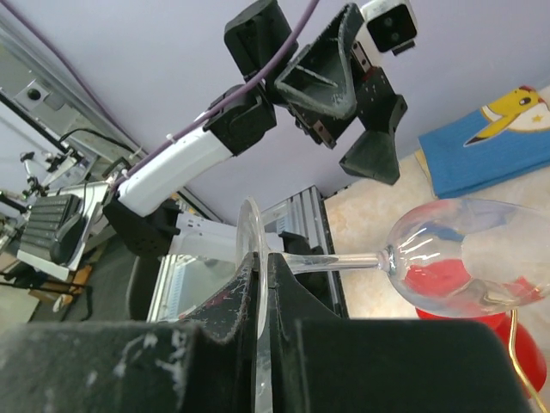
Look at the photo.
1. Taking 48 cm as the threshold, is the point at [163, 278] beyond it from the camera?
Yep.
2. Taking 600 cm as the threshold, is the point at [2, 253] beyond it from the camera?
Nope.
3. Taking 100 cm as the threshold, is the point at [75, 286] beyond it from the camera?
Yep.
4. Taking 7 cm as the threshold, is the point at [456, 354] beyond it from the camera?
Nope.
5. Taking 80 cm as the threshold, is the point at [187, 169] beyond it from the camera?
Nope.
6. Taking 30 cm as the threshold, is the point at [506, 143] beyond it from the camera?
Yep.
